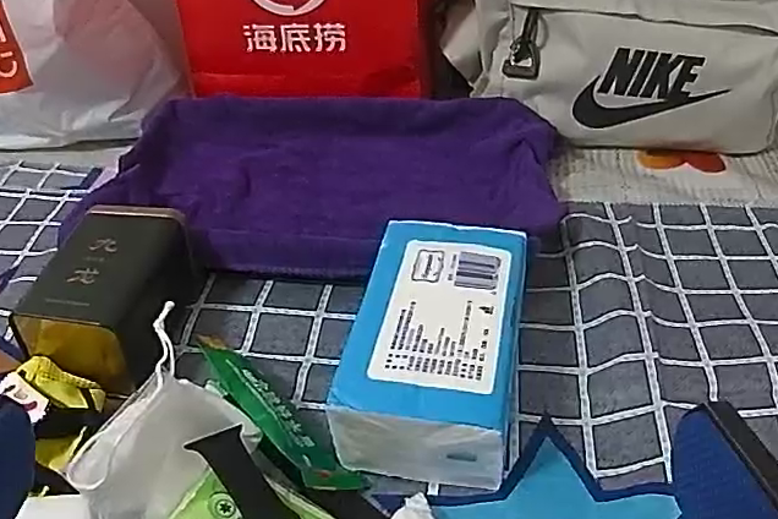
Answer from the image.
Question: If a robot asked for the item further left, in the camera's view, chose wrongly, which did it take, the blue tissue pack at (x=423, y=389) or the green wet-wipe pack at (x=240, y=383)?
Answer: the blue tissue pack

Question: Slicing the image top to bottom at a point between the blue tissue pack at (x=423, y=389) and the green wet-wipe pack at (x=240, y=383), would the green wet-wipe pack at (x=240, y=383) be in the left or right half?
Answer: left

